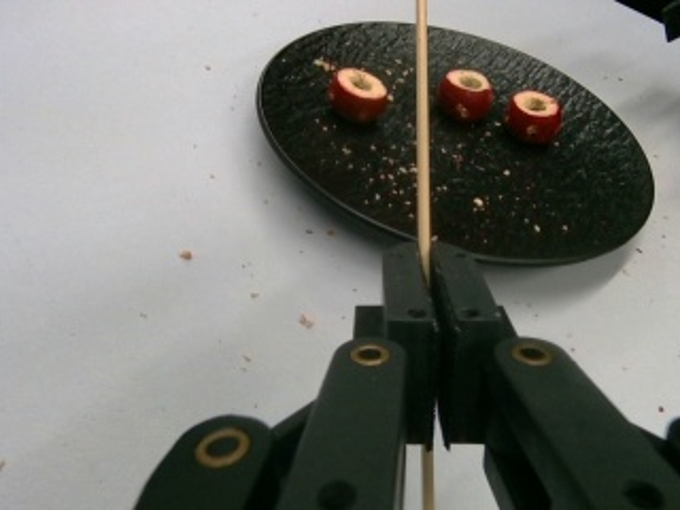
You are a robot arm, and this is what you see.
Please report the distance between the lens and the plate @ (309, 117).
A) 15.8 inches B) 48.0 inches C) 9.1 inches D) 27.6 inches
C)
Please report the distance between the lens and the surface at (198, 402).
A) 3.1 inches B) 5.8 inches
B)
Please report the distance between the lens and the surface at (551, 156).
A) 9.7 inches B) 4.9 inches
A)
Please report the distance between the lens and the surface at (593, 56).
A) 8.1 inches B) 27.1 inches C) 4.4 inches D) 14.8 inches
D)
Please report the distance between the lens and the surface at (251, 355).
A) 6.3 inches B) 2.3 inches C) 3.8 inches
A)
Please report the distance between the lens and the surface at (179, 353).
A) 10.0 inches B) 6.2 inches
B)
